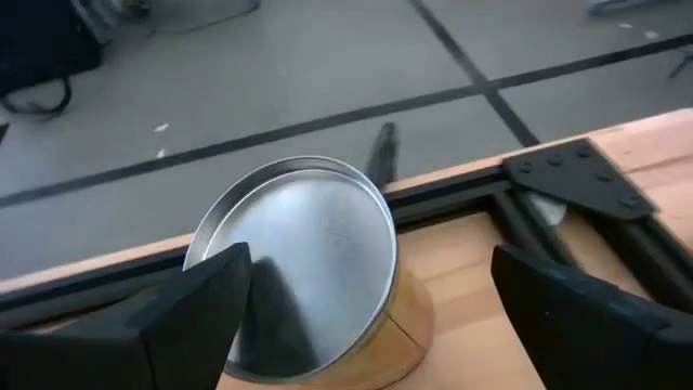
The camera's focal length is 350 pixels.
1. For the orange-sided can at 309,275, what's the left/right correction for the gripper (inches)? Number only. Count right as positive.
-0.8
